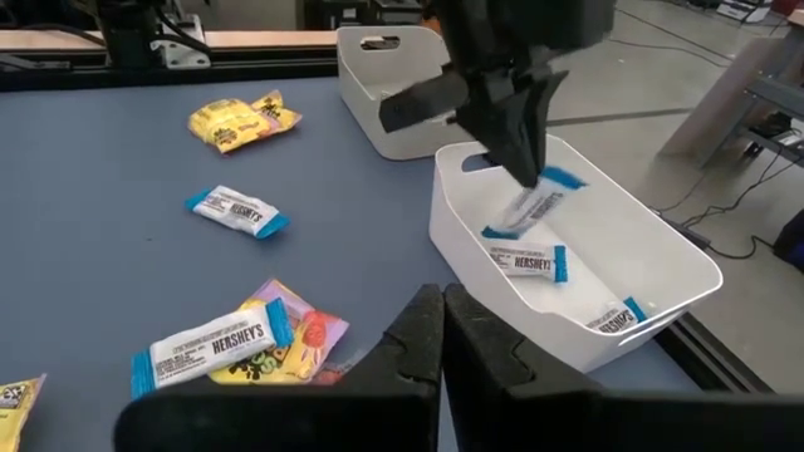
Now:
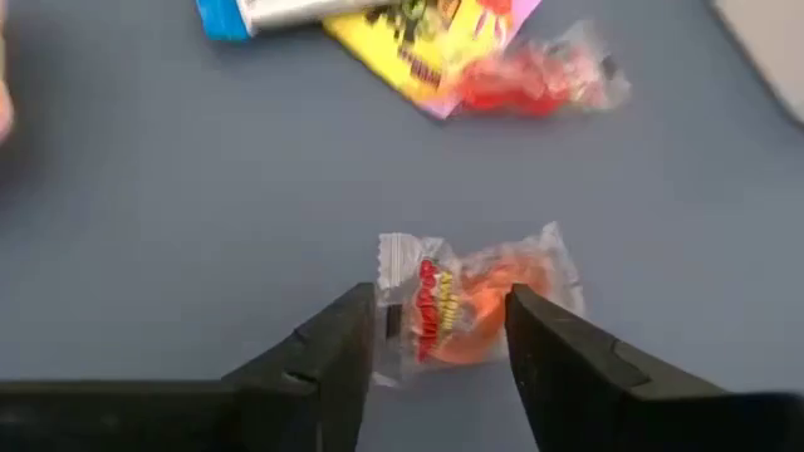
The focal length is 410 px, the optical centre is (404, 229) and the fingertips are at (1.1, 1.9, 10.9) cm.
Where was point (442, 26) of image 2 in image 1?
[278, 364]
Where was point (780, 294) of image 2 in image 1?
out of view
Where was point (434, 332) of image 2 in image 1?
out of view
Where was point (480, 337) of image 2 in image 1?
out of view
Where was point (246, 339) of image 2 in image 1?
out of view
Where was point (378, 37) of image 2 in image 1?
[238, 378]
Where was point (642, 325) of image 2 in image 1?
out of view
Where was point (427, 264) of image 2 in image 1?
out of view
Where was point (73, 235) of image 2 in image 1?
out of view
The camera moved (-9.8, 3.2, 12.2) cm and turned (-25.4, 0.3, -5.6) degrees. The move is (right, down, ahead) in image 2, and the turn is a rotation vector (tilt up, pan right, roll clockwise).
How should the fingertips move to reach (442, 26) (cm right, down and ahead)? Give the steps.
Same point in image 1: (278, 364)
Lens distortion: small
Corrected for the turn = (278, 364) rotated by (25.4, -0.3, 5.6) degrees = (277, 165)
Disparity in x = 277 - 442 = -165 px
Pixels from centre = 277 - 404 = -127 px
Depth = (focal length · move right - pixels from centre · move ahead) / disparity = (410 · (-9.8) - (-127) · 12.2) / (-165) = (-4018 - (-1549.4)) / (-165) = -2468.6 / (-165) = 15.0 cm
Right of the camera = (x - centre x) · depth / focal length = (442 - 404) · 15.0 / 410 = 1.4 cm
Down from the camera = (y - centre y) · depth / focal length = (26 - 229) · 15.0 / 410 = -7.4 cm
Offset = (right, down, depth) - fingertips = (1.4, -7.4, 15.0) - (1.1, 1.9, 10.9) = (0.3, -9.3, 4.1) cm
Between the fingers? no
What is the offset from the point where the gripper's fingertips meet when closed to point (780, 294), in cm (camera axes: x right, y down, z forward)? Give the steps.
Same point in image 1: out of view, so can't triangulate
Estimated depth ≈ 14.9 cm
Right of the camera ≈ 13.9 cm
Down from the camera ≈ 2.4 cm
Offset = (right, down, depth) - fingertips = (13.9, 2.4, 14.9) - (1.1, 1.9, 10.9) = (12.8, 0.5, 4.0) cm
Between the fingers? no
